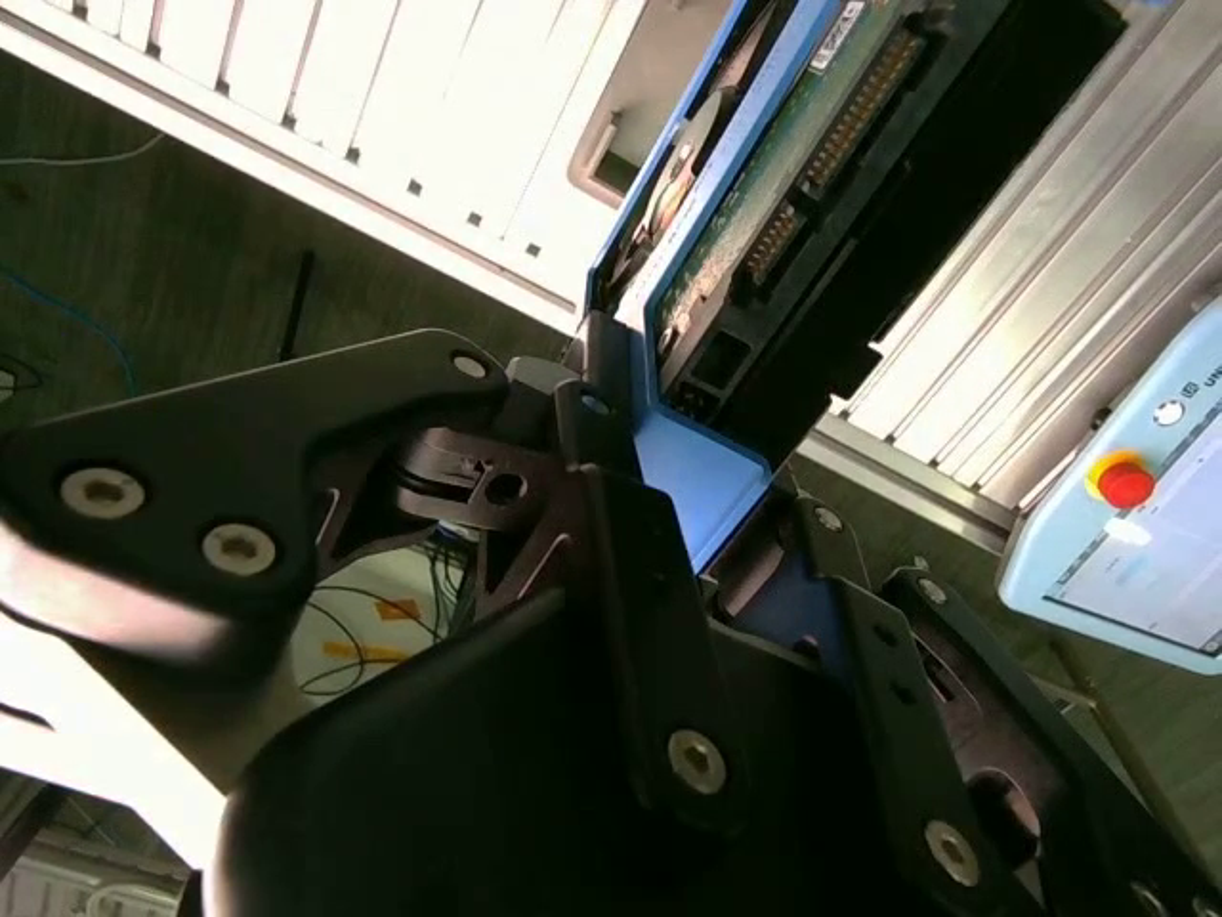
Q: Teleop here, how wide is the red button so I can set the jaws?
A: 29 mm
